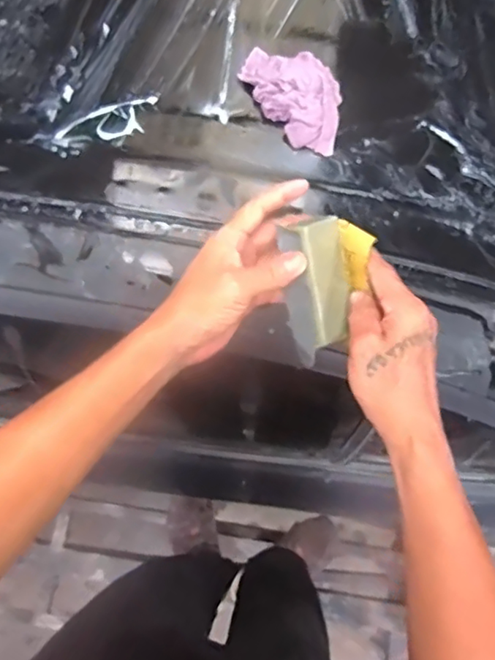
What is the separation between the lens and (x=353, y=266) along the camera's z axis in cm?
46.8

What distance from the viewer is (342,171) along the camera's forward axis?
1.903 ft

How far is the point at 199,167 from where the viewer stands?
1.917ft

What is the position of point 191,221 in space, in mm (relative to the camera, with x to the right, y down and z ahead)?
(-58, -116, 594)

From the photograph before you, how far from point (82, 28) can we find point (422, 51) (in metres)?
0.379

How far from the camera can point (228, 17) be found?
0.592 metres

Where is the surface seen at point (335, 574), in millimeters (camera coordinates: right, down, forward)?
(197, 526, 1349)

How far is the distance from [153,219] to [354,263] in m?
0.233

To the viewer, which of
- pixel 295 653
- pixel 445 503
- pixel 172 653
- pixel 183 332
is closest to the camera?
pixel 445 503

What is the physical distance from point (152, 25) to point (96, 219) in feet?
0.739

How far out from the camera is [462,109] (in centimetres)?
59.6

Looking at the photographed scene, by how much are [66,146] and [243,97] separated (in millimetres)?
192

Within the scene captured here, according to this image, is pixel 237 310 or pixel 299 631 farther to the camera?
pixel 299 631

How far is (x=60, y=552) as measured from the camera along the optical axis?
1.458 m

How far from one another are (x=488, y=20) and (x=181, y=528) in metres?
1.147

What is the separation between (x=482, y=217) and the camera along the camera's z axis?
0.591 m

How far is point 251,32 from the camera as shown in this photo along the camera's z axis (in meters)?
0.590

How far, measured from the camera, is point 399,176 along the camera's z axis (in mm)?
582

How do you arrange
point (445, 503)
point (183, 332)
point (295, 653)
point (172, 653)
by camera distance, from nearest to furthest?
point (445, 503), point (183, 332), point (172, 653), point (295, 653)

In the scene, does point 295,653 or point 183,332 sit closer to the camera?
point 183,332

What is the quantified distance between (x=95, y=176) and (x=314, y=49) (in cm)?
27.5

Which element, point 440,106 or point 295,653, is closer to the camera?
point 440,106

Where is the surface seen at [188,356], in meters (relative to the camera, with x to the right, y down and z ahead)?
(-0.045, 0.018, 0.451)
